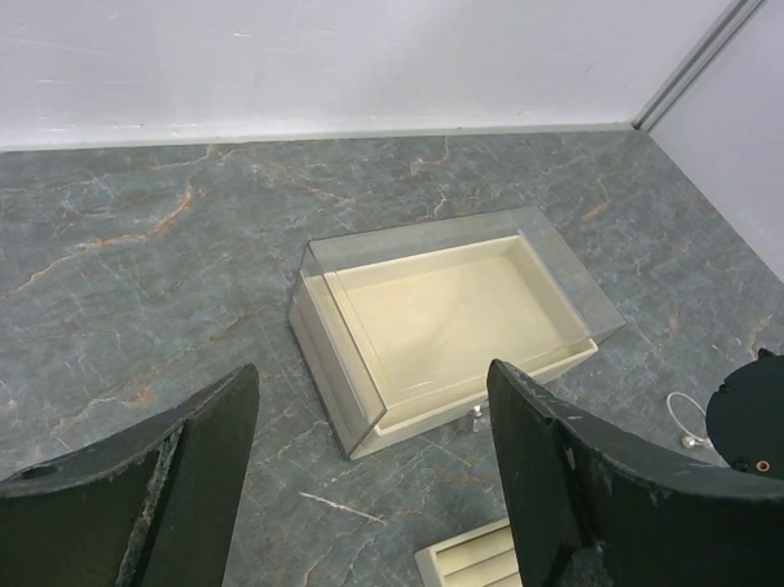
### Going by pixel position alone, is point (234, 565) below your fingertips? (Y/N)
Y

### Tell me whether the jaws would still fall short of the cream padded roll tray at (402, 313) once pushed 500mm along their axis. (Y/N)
N

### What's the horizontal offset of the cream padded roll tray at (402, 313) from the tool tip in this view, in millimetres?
24mm right

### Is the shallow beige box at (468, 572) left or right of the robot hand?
Right

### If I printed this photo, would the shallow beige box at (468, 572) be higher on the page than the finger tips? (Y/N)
N

